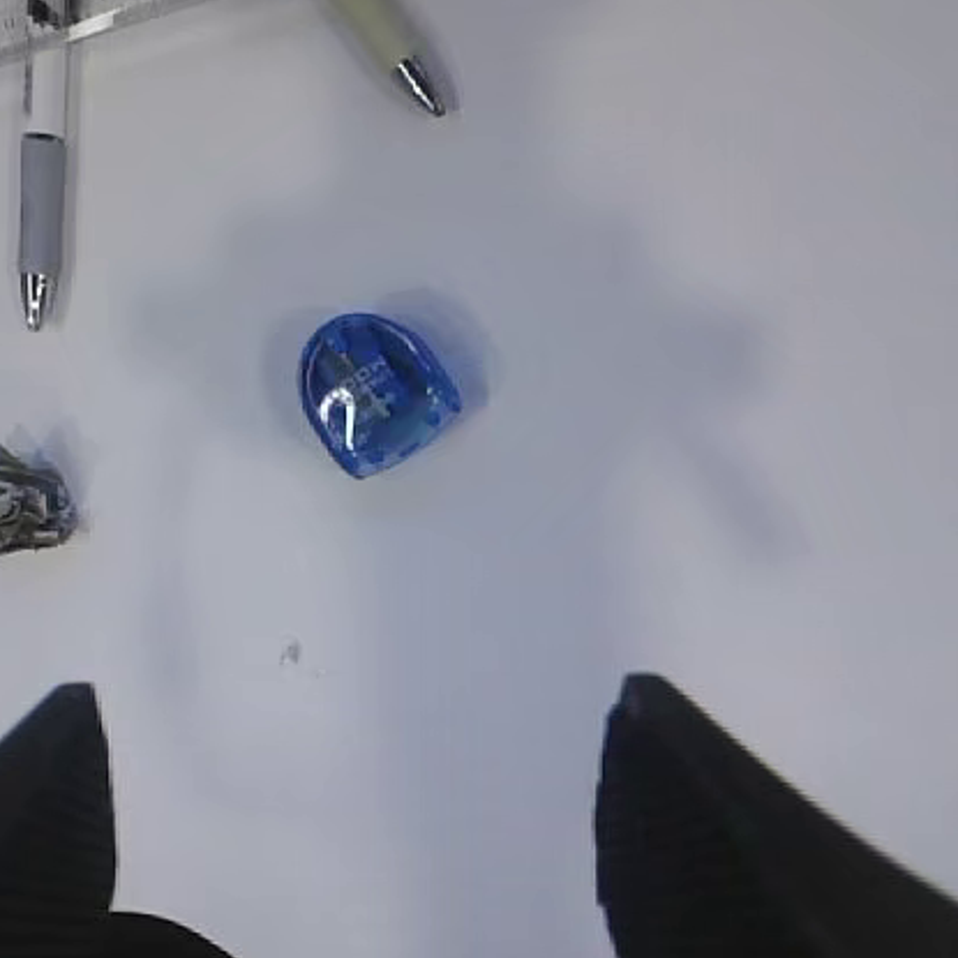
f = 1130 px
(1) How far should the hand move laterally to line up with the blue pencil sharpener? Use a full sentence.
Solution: Seen from the wrist camera, the blue pencil sharpener is offset from the fingertips by 1.3 cm to the right.
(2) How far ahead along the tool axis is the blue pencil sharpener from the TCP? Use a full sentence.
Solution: Measured along the approach axis, the fingertips are short of the blue pencil sharpener by 17.5 cm.
